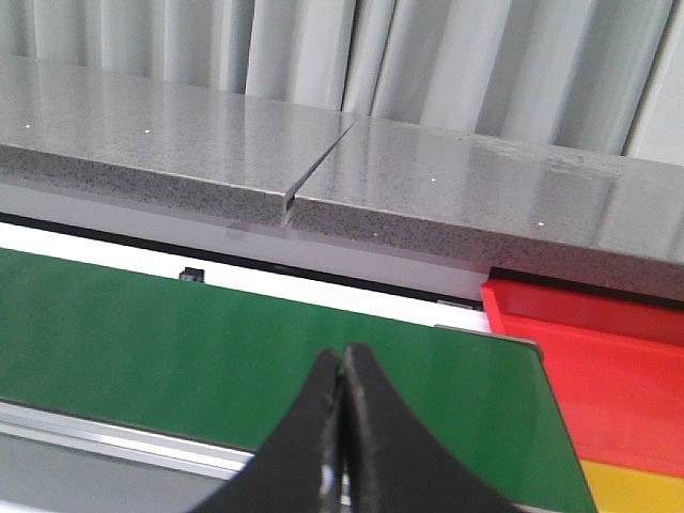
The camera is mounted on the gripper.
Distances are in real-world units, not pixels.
Question: Measure the straight-line distance from pixel (563,141) to pixel (413,414).
Answer: 116.5 cm

Question: Measure the straight-line distance from pixel (606,264) to pixel (481,80).
Answer: 68.8 cm

Question: Measure the straight-line distance from pixel (617,398) to pixel (510,138).
Answer: 77.8 cm

Question: From where this photo was taken, how far away is pixel (413,414)?
Answer: 8.5 cm

Question: Find the distance between pixel (606,264) and the camera.
Answer: 51.5 cm

Question: Which of pixel (186,480) and pixel (481,80) is at the greater distance from the camera?
Answer: pixel (481,80)

Question: Let me know the depth of pixel (617,398).
Answer: 45.1 cm

